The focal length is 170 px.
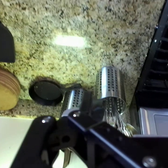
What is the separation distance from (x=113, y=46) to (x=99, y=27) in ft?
0.309

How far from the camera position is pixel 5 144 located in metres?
0.752

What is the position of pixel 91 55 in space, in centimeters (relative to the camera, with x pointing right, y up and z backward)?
(3.2, 11.6, -70.7)

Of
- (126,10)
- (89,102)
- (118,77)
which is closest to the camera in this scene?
(89,102)

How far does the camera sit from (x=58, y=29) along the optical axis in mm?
648

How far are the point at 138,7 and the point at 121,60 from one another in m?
0.220

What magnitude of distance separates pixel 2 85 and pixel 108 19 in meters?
0.503

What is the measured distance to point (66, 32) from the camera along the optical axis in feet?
2.138

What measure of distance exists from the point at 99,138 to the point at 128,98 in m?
0.797

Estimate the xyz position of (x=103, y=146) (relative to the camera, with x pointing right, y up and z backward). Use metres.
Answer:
(0.010, -0.031, -0.084)

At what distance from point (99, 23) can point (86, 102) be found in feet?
1.739

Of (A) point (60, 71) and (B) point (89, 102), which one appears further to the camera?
(A) point (60, 71)

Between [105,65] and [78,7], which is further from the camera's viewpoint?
[105,65]

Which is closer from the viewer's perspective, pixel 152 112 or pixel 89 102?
pixel 89 102

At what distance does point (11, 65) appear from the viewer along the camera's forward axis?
0.778 m

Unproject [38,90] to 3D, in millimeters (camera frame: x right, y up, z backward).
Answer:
(-213, -33, -846)

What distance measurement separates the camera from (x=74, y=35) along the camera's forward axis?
656 mm

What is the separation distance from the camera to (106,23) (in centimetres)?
61.2

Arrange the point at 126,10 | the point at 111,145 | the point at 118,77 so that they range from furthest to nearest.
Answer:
the point at 118,77
the point at 126,10
the point at 111,145

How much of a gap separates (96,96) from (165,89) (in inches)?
14.18

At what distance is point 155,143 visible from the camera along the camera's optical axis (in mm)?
87

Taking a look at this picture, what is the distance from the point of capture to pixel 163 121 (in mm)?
669

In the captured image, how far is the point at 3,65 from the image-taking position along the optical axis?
2.570 feet
